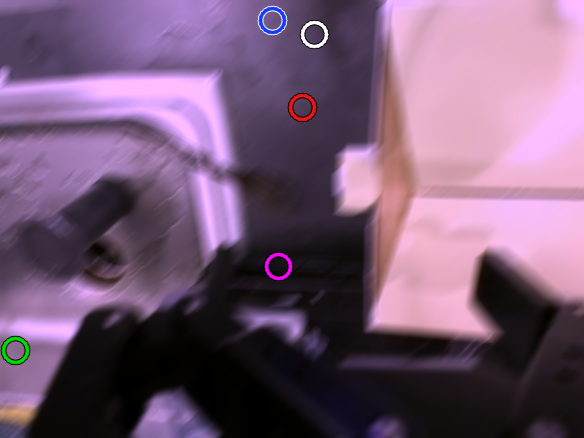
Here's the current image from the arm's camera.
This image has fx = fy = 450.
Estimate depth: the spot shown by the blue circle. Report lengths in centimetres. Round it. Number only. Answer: 31
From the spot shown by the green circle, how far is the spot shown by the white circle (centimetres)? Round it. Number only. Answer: 63
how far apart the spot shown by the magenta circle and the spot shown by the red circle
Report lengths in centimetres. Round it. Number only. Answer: 12
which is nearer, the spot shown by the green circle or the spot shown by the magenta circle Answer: spot shown by the magenta circle
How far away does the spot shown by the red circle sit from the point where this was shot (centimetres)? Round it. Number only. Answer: 34
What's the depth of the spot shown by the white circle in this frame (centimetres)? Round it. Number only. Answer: 31
